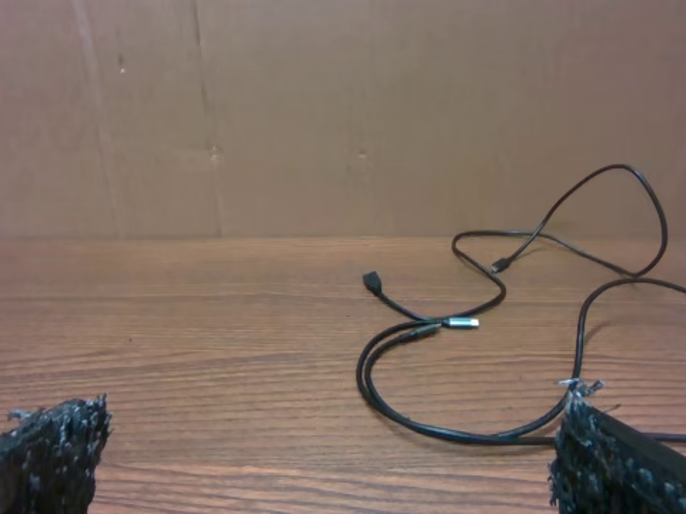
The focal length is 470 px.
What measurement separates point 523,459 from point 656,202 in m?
0.452

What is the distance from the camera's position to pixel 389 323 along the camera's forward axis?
44.3 centimetres

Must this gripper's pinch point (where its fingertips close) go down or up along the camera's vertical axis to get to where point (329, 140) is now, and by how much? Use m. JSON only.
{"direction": "up", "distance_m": 0.180}

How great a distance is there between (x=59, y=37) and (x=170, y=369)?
1.409ft

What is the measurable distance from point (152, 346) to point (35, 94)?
384mm

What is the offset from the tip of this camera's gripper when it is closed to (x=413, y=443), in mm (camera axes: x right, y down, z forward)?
(50, 92, 221)

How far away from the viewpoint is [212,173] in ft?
1.974

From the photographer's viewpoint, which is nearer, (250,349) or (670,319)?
(250,349)

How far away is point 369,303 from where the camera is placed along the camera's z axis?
1.561 feet

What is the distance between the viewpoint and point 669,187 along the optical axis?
0.592 meters

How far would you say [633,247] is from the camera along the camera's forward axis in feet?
1.924

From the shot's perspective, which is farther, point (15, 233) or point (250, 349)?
point (15, 233)

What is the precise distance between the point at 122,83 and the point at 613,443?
623 mm

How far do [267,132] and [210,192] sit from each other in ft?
0.371

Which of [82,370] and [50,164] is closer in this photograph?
[82,370]

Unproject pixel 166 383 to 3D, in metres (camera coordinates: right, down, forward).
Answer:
(-0.143, 0.102, 0.372)

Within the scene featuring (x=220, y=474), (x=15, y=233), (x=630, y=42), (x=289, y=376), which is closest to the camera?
(x=220, y=474)

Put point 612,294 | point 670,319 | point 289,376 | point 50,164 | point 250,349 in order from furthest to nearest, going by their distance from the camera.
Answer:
point 50,164 → point 612,294 → point 670,319 → point 250,349 → point 289,376

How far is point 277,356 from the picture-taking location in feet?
1.320

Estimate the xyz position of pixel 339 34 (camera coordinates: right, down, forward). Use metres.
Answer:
(-0.004, -0.255, 0.529)

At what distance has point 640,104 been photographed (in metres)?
0.551

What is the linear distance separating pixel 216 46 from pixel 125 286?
0.297 meters

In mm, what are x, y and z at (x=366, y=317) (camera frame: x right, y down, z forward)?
(23, 59, 454)

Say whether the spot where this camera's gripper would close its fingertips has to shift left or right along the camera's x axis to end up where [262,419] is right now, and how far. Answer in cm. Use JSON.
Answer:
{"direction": "left", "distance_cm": 5.7}

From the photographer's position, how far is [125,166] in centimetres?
60.1

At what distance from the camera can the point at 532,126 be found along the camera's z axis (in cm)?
56.5

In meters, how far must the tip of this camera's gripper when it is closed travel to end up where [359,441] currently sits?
0.241
